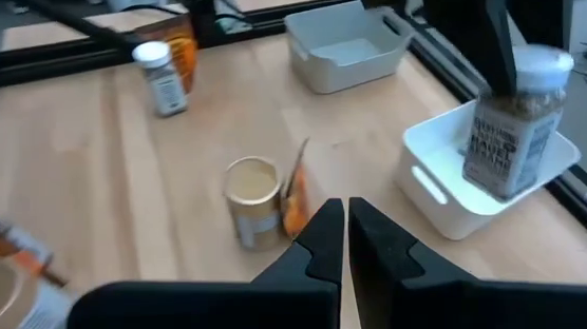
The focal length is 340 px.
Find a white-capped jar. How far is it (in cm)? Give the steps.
Location: (151, 54)
Opposite edges: (148, 43), (173, 114)
Apparent size = sqrt((173 - 148)^2 + (114 - 43)^2) = 75 px
Real size: about 10.9 cm
Distance = focal length * real size / apparent size = 340 * 10.9 / 75 = 49.4 cm
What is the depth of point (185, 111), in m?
0.54
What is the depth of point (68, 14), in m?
0.53
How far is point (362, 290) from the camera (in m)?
0.08
